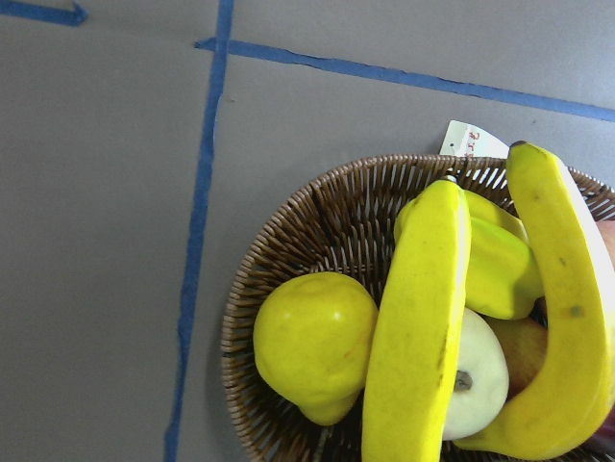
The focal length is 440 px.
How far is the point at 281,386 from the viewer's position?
22.3cm

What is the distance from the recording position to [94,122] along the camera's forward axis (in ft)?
0.924

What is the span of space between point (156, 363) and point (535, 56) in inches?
14.14

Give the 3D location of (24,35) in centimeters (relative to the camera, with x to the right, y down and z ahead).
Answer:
(-17.8, -12.2, 27.7)

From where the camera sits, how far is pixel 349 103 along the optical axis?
12.44 inches

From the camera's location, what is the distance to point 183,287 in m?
0.285

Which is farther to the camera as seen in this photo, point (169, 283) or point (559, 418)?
point (169, 283)

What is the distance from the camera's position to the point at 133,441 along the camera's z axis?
27.3 cm

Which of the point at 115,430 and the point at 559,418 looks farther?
the point at 115,430

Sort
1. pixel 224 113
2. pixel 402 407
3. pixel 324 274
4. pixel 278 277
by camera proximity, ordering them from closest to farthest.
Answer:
pixel 402 407 → pixel 324 274 → pixel 278 277 → pixel 224 113

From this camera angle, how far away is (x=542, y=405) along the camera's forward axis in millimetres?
236

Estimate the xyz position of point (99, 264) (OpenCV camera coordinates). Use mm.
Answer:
(-130, 22, 277)

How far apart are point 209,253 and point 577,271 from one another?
213 millimetres

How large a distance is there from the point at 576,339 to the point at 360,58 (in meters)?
0.226

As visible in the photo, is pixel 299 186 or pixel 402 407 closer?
pixel 402 407

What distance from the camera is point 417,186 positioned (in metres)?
0.288

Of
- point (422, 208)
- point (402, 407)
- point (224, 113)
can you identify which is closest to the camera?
point (402, 407)

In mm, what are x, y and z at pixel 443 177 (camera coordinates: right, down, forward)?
(84, -32, 276)

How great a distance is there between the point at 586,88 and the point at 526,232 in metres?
0.175

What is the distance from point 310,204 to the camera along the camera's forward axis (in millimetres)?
266

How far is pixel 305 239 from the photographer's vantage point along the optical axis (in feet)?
0.920

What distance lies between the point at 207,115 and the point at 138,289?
0.398ft

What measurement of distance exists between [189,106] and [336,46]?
113 mm
